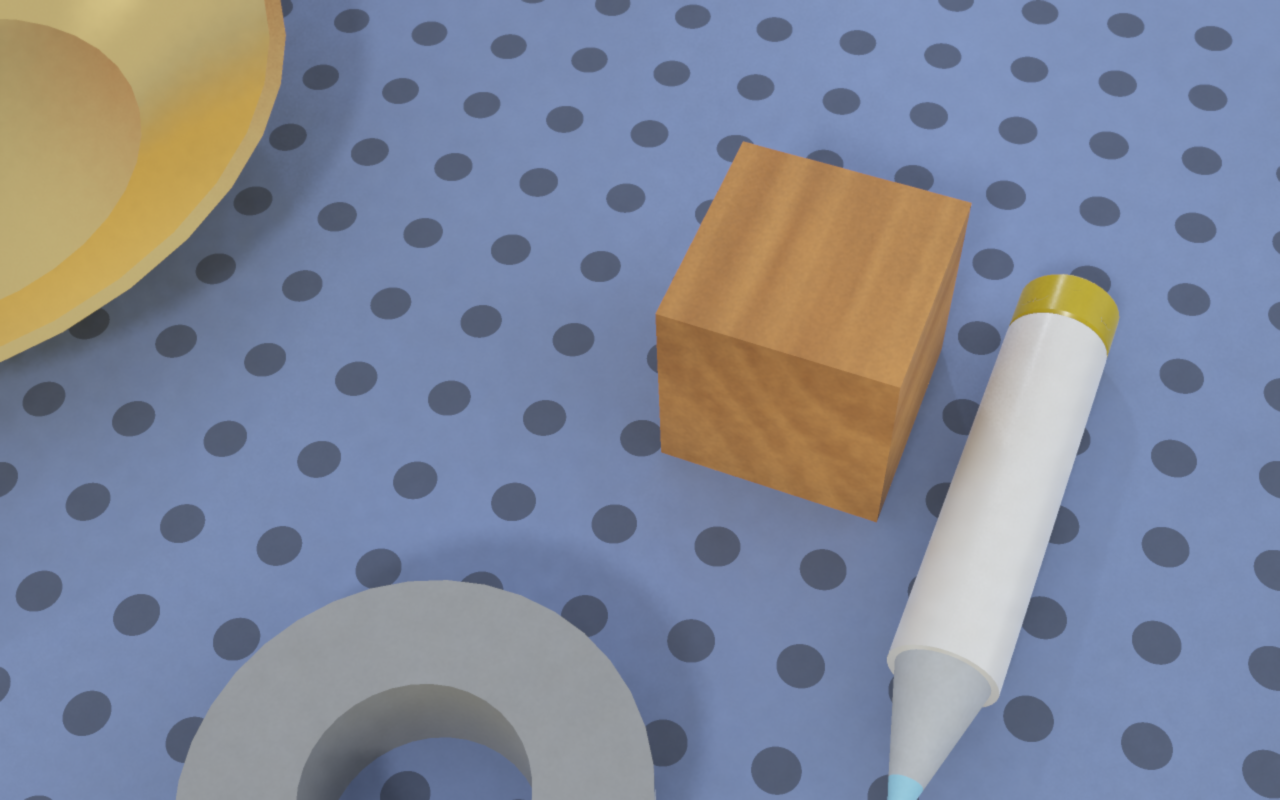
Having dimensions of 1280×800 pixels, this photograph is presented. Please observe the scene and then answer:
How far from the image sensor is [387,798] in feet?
0.758

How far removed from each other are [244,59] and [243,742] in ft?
0.450

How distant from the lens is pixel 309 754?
215 millimetres

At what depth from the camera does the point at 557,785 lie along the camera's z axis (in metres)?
0.211

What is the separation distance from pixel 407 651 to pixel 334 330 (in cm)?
7.9

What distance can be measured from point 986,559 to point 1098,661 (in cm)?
2.6

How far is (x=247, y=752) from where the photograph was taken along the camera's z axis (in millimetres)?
215

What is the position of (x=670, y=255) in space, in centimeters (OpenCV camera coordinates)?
(0.6, -2.7, 28.9)

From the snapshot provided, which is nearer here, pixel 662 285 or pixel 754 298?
pixel 754 298

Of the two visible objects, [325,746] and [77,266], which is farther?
[77,266]

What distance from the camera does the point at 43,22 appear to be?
32.5cm

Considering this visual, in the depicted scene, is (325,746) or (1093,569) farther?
(1093,569)

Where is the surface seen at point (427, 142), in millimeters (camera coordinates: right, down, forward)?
(-42, -51, 308)

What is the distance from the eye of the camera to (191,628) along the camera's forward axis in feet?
0.814

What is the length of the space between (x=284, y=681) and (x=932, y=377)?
12.1 centimetres

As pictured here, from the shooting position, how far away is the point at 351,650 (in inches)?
8.81

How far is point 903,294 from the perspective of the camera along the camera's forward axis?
9.20 inches
